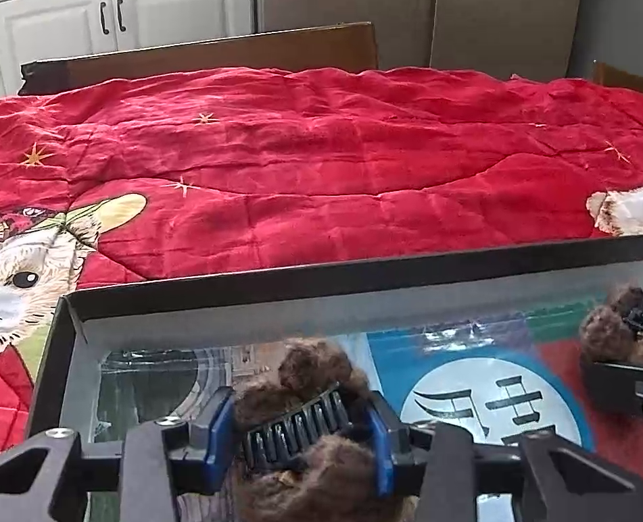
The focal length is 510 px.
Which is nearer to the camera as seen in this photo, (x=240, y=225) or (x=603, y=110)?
(x=240, y=225)

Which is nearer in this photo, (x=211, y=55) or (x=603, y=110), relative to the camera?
(x=603, y=110)

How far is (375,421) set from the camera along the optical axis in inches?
4.85

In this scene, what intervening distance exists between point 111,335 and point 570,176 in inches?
12.50

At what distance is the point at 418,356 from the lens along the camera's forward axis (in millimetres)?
195

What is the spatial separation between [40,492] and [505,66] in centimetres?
148.7

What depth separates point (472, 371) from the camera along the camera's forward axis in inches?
7.52

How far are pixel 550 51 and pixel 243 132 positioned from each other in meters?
1.30

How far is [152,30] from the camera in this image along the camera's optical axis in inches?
56.63

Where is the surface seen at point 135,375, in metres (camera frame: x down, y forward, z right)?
(0.043, 0.179, -0.071)

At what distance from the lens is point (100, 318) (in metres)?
0.18

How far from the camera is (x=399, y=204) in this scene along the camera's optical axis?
0.29 meters

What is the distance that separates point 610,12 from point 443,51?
54.0cm

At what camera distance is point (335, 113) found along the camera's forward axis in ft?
1.30

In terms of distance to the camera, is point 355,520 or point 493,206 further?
point 493,206

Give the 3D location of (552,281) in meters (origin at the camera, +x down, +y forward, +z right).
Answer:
(0.009, 0.214, 0.106)

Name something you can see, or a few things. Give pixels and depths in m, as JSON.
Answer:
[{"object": "shallow black tray", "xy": [372, 282], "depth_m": 0.195}, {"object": "red quilt", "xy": [304, 153], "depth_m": 0.337}]

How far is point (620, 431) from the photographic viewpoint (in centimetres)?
16.8
